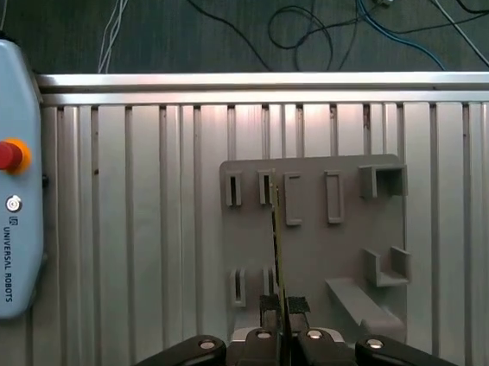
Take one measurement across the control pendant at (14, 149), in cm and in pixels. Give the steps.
Actual size: about 29.0 cm
Edge pixels: (14, 43), (14, 317)
Size in pixels = 317 - 43 = 274 px
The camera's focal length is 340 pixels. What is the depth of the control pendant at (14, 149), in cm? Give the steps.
Distance = focal length * actual size / size in pixels = 340 * 29.0 / 274 = 36.0 cm
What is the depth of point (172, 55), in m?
1.240
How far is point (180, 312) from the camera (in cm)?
39.6
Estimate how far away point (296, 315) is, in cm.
13.5
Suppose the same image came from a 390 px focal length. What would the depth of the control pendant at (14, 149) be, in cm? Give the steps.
Distance = focal length * actual size / size in pixels = 390 * 29.0 / 274 = 41.3 cm
